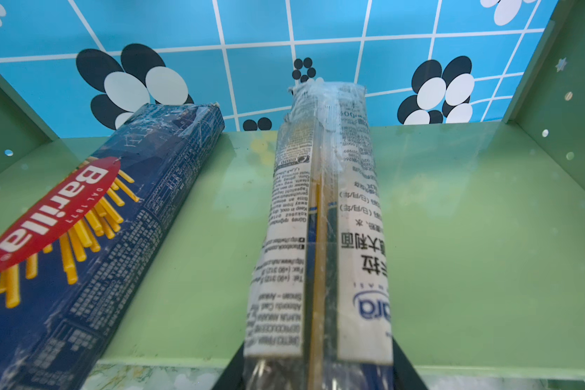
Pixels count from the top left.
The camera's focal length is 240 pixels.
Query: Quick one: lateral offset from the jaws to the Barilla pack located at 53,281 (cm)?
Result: left: 11.4 cm
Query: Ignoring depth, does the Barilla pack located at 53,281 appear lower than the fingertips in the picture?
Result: no
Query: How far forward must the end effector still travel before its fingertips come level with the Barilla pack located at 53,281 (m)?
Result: 0.014 m
